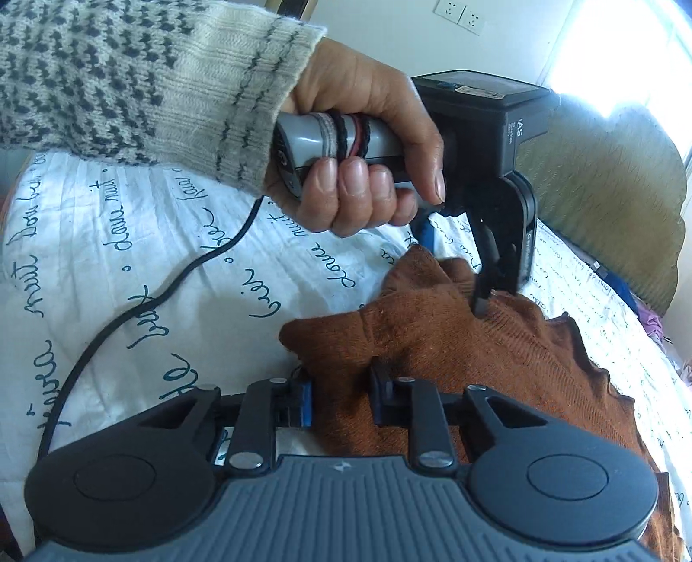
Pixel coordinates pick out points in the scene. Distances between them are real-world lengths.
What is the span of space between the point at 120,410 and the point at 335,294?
13.9cm

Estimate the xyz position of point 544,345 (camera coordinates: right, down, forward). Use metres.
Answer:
(0.189, 0.051, 0.256)

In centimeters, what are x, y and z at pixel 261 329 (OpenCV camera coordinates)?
(-4.0, 2.0, 15.8)

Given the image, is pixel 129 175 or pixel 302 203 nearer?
pixel 302 203

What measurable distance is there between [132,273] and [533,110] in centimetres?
23.6

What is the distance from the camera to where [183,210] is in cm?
20.3

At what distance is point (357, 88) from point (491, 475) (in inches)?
5.34

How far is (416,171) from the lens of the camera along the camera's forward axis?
144 mm

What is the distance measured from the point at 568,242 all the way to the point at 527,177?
367mm

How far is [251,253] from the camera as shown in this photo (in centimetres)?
19.9

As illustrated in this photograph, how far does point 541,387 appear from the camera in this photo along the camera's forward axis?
201mm

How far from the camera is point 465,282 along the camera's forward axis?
26.3 centimetres

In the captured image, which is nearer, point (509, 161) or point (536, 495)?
point (536, 495)

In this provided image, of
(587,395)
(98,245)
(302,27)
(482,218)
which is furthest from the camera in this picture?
(587,395)

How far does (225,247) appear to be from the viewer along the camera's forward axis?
0.19 metres

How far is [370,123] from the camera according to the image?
129 millimetres

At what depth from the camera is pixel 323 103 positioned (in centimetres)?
11.7
